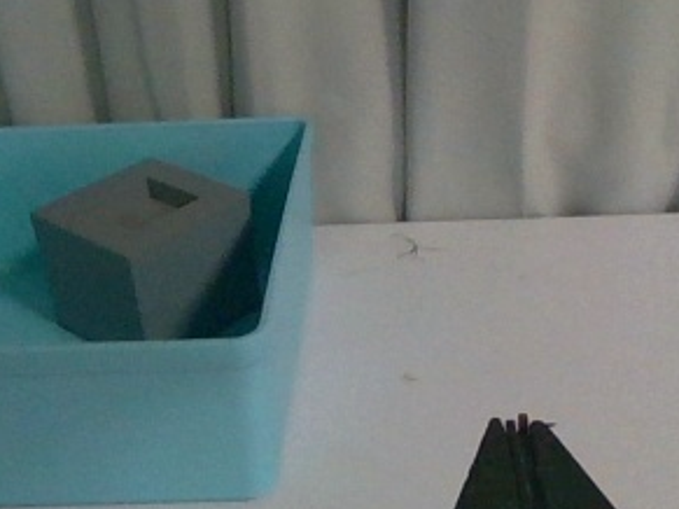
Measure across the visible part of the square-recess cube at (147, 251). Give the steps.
Real span ≈ 11.9 cm
Edge pixels: (45, 264), (249, 240)
Span in pixels = sqrt((249 - 45)^2 + (264 - 240)^2) = 205 px
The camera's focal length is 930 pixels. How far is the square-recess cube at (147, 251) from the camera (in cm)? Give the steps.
Depth = focal length * real span / span in pixels = 930 * 11.9 / 205 = 54.0 cm
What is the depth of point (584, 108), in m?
0.64
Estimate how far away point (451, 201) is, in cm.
68.1
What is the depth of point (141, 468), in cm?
43.3
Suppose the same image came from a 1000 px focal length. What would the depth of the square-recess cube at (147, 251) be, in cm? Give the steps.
Depth = focal length * real span / span in pixels = 1000 * 11.9 / 205 = 58.0 cm
